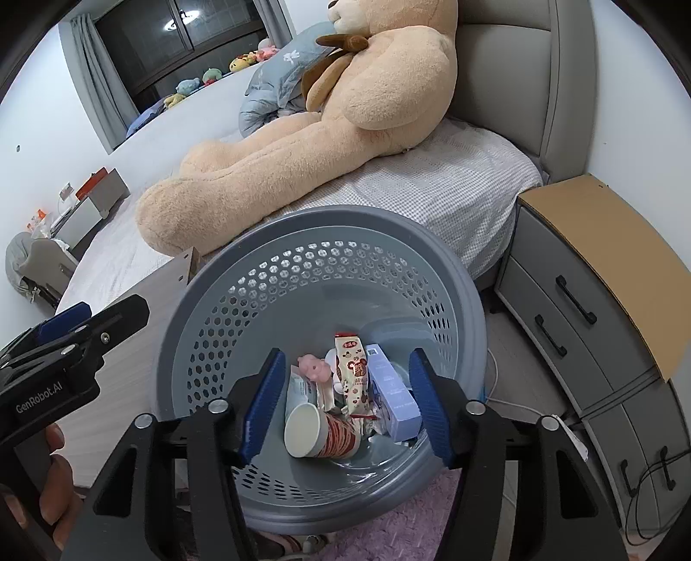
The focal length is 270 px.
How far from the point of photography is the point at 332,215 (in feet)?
0.795

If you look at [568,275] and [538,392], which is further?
[538,392]

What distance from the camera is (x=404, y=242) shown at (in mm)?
209

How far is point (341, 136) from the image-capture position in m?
0.467

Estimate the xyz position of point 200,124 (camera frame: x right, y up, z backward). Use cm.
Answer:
(-93.5, 108.5, -124.8)

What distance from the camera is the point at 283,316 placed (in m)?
0.326

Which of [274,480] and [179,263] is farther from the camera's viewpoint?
[179,263]

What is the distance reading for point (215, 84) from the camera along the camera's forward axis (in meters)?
1.101

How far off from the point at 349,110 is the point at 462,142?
0.330 meters

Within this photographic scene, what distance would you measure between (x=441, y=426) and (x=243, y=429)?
0.063 metres

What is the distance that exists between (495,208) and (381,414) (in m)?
0.446

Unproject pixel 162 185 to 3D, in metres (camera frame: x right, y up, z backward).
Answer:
(-0.334, 0.198, -0.367)

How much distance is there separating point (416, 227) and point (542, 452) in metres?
0.173

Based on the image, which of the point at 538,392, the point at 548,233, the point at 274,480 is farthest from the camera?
the point at 538,392

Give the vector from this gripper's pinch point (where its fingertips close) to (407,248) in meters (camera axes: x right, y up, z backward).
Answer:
(0.048, 0.074, -0.080)

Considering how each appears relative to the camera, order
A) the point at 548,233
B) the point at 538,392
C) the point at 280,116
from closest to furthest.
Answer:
the point at 548,233, the point at 538,392, the point at 280,116

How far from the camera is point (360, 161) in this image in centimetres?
50.9

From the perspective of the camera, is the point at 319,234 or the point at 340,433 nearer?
the point at 319,234

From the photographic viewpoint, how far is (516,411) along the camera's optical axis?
22.17 inches

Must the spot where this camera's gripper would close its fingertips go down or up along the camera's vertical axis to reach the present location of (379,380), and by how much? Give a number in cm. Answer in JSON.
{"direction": "down", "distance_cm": 6.9}

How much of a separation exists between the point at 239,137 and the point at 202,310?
1.365 m

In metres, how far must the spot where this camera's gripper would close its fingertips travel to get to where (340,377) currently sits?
0.234

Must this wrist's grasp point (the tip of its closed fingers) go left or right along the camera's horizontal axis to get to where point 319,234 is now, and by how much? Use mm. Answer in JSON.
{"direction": "left", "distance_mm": 28}

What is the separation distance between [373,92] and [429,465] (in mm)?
493

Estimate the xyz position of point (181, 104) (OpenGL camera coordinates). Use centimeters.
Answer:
(-104.2, 120.1, -110.0)

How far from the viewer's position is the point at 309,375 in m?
0.363

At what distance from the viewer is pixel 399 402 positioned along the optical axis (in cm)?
27.8
